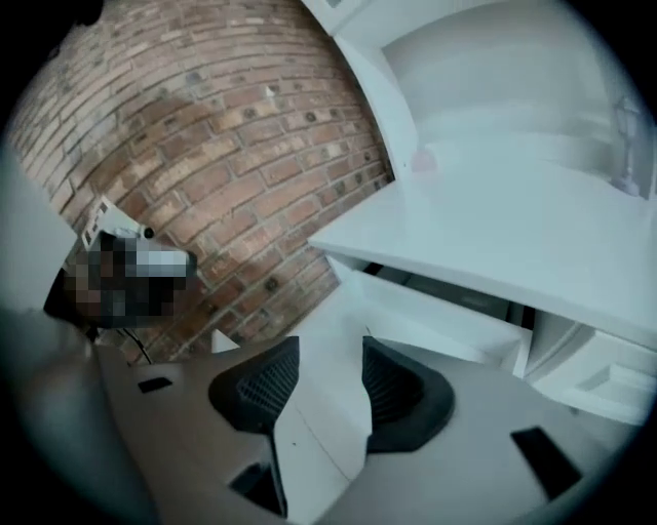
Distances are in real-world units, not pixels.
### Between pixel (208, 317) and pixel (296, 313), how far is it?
25.4 cm

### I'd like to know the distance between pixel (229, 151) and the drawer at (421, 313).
54.1 cm

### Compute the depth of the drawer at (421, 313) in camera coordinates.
26.0 cm

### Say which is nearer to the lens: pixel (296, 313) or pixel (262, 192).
Pixel (262, 192)

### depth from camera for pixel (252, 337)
40.2 cm

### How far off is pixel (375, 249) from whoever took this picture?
19.0 cm

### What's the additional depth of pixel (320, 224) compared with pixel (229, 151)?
19.0 cm

